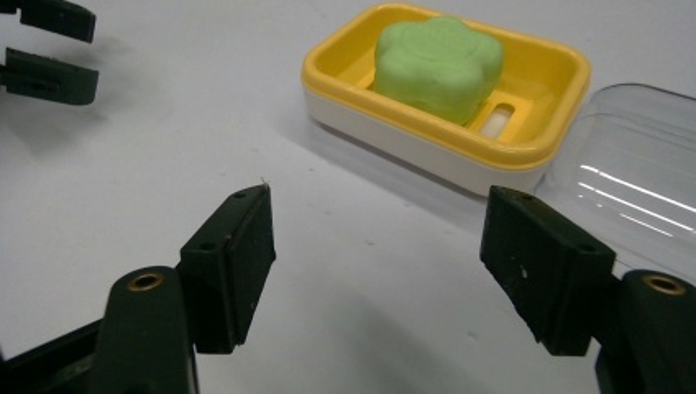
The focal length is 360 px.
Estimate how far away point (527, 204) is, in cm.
8.5
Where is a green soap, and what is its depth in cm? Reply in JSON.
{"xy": [439, 59], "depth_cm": 16.2}
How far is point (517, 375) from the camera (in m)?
0.124
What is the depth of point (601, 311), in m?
0.069
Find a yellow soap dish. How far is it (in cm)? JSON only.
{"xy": [480, 160], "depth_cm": 14.5}
